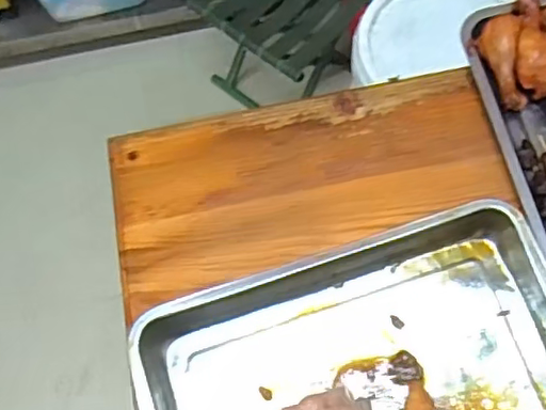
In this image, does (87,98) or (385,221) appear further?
(87,98)

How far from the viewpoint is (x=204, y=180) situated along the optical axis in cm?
70.3

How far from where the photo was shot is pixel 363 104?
0.723 meters

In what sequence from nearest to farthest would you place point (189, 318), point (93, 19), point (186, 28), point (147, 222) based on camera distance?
1. point (189, 318)
2. point (147, 222)
3. point (186, 28)
4. point (93, 19)

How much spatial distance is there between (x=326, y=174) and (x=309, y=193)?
0.028 meters

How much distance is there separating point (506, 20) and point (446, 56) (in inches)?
7.53

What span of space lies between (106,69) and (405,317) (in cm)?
125.7

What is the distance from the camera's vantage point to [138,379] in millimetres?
584

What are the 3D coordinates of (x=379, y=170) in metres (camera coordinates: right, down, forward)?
(0.114, -0.037, 0.686)

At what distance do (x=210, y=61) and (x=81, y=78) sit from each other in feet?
1.116

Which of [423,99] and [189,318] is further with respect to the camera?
[423,99]

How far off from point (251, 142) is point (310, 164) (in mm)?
73

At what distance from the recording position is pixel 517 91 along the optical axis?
0.691 m

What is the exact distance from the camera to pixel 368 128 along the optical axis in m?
0.707

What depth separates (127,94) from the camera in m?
1.675

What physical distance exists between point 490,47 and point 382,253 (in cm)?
27.0

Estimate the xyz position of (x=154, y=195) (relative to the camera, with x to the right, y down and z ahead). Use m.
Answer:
(-0.125, -0.009, 0.699)

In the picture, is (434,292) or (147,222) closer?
(434,292)

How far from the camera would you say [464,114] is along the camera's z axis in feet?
2.287

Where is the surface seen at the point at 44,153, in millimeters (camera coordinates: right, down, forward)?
(-582, -129, 1713)

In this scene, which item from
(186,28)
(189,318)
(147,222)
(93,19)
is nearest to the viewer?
(189,318)

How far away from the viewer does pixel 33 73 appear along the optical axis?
65.94 inches

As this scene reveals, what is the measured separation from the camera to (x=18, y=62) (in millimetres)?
1677
